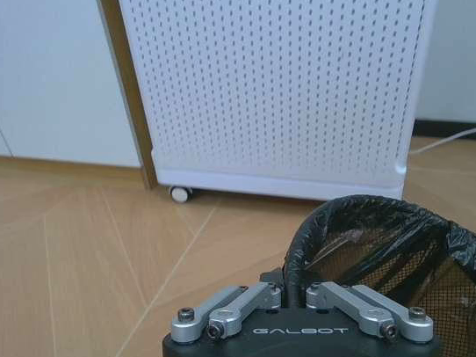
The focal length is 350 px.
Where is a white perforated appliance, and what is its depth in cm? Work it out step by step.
Location: (279, 88)
Edge pixels: (140, 91), (418, 91)
Size in the image = 418 - 140 = 278 px
Physical size ~ 54.1 cm
Distance = focal length * physical size / size in the image = 350 * 54.1 / 278 = 68.1 cm
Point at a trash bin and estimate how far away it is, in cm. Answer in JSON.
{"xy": [390, 246], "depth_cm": 28.0}
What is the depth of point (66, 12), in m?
0.686
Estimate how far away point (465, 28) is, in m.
0.961
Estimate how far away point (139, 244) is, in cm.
73.7
